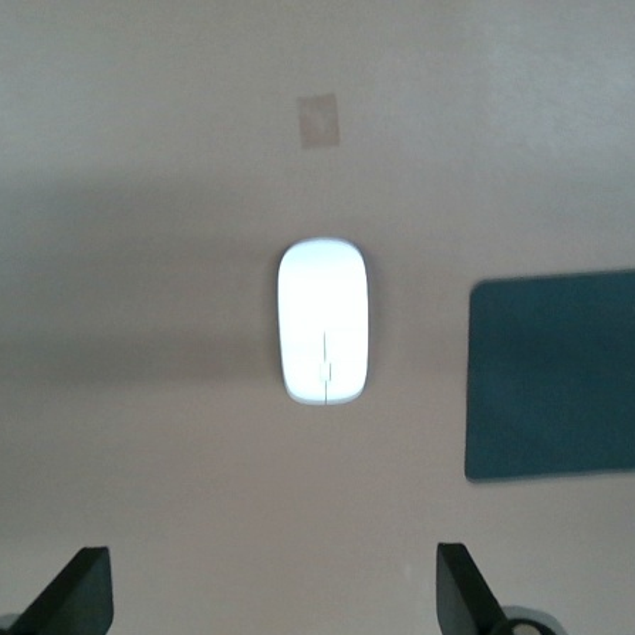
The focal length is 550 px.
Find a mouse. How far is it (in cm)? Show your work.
Position in the image: (323, 320)
Opposite edges: (323, 237), (323, 404)
Apparent size = 404 − 237 = 167 px
True size ≈ 11.6 cm
Distance from the camera = focal length × true size ÷ apparent size = 550 × 11.6 ÷ 167 = 38.2 cm
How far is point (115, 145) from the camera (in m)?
0.34
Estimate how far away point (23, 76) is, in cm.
32.8
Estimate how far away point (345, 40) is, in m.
0.33
